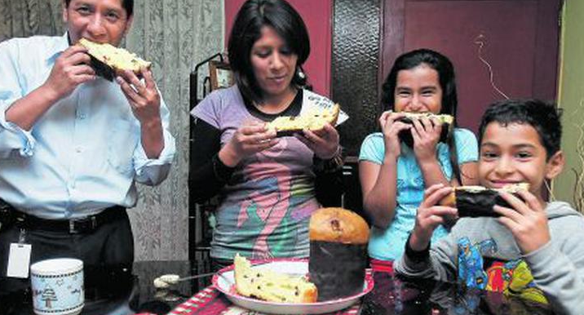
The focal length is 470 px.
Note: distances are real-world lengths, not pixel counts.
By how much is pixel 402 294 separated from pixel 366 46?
9.47 ft

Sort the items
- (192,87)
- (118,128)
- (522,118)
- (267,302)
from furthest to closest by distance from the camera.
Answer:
(192,87)
(118,128)
(522,118)
(267,302)

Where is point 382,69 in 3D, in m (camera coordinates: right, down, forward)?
(0.69, -0.68, 3.65)

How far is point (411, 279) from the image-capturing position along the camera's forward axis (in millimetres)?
1188

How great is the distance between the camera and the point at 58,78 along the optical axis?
4.10 ft

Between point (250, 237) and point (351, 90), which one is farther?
point (351, 90)

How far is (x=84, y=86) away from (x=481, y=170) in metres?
1.18

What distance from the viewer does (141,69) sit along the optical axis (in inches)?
52.7

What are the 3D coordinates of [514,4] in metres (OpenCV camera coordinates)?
(1.60, -1.10, 3.44)

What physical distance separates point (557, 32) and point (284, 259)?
313 cm

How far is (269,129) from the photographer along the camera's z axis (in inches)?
51.9

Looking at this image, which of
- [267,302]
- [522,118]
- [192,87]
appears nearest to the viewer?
[267,302]

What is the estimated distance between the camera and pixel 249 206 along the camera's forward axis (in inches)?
57.1

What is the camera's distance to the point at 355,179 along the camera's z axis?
11.0 feet

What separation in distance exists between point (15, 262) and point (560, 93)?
3.53 metres

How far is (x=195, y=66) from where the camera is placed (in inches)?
149

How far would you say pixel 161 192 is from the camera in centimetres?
389

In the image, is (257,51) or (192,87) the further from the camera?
(192,87)

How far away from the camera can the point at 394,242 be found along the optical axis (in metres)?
1.45

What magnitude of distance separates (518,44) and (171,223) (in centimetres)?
301

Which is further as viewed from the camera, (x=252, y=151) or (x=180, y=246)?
(x=180, y=246)

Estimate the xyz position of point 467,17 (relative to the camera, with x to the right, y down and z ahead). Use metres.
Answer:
(1.29, -1.03, 3.50)

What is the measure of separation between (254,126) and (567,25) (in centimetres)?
298
